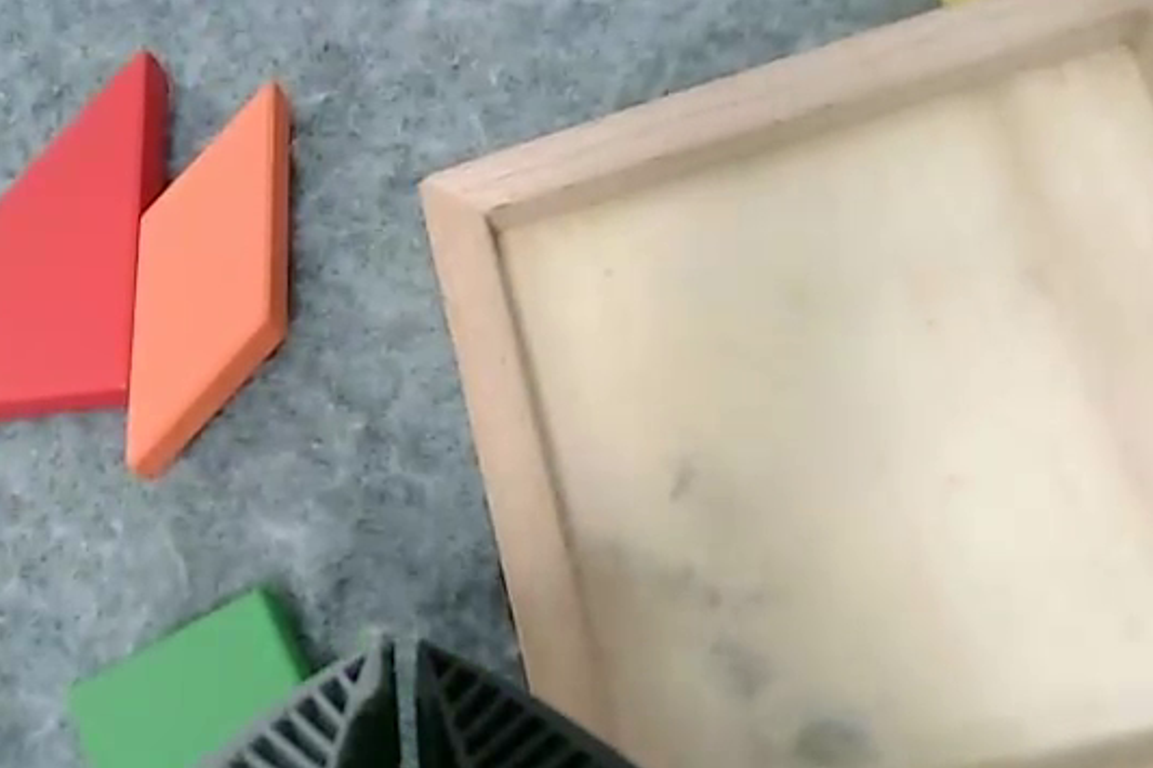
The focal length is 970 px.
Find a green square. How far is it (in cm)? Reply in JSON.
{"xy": [187, 693], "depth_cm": 14.6}
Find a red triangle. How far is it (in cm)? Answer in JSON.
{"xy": [20, 303], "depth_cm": 17.1}
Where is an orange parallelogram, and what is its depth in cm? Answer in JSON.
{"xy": [213, 269], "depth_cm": 16.3}
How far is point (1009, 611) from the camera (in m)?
0.135
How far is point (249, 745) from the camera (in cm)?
10.4
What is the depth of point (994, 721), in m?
0.133
